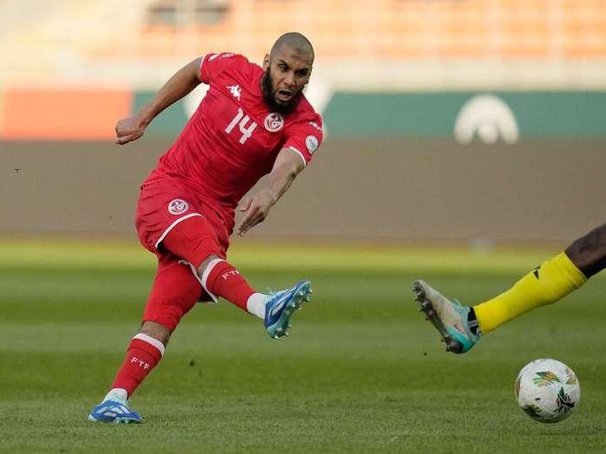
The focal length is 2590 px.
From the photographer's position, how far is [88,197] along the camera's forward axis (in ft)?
146

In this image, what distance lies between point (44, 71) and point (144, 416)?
43.9 m

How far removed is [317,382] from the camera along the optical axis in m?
17.6

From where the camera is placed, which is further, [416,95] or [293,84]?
[416,95]

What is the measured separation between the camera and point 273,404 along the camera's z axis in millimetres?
15336

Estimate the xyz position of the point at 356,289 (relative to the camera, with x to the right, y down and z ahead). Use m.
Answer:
(0.64, 0.74, 30.94)

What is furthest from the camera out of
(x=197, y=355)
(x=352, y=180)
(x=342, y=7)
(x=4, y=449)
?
(x=342, y=7)

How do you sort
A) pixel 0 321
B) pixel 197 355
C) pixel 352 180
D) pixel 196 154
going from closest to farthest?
pixel 196 154
pixel 197 355
pixel 0 321
pixel 352 180

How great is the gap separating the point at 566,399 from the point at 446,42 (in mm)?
42202

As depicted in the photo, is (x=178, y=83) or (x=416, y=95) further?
(x=416, y=95)

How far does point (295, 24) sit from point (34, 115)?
9.56 meters

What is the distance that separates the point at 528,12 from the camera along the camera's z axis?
5458 cm

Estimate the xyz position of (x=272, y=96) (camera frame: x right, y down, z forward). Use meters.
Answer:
(-0.16, -0.68, 13.53)

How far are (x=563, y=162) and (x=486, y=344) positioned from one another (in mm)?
21154

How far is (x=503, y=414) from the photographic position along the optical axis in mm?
14412

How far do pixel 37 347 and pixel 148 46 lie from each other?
119 feet

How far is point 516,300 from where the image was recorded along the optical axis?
1333 cm

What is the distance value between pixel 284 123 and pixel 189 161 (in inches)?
24.2

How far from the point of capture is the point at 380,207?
4422 cm

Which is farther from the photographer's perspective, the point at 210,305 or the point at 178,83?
the point at 210,305

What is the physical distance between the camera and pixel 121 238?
161ft

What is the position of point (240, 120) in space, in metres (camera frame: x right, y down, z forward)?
(-0.33, -0.57, 13.75)

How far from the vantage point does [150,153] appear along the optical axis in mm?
44724
